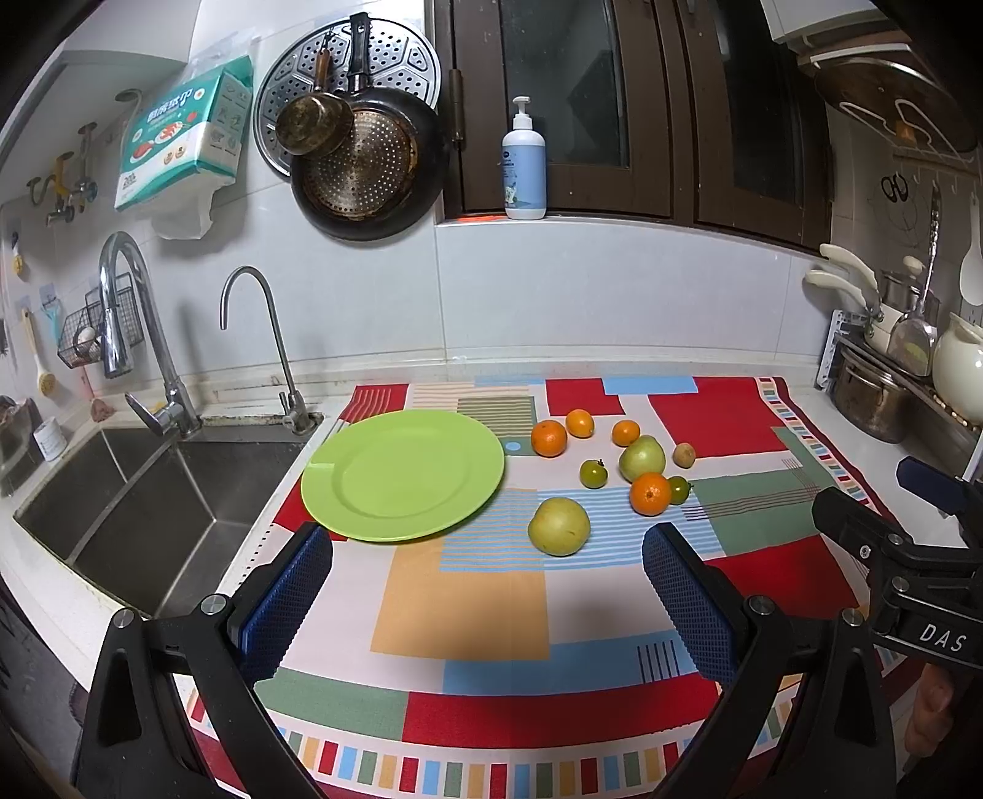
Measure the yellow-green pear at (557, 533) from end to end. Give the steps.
Actual size ~ 4.9 cm
Opposite edges: (546, 554), (575, 501)
Size in pixels = sqrt((575 - 546)**2 + (554 - 501)**2) = 60 px
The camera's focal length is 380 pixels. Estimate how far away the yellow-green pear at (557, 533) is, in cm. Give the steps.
Depth = focal length * actual size / size in pixels = 380 * 4.9 / 60 = 31.0 cm
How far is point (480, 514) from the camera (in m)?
0.349
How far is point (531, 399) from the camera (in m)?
0.533
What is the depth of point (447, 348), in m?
0.568
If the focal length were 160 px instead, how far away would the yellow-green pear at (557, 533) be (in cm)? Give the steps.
Depth = focal length * actual size / size in pixels = 160 * 4.9 / 60 = 13.1 cm
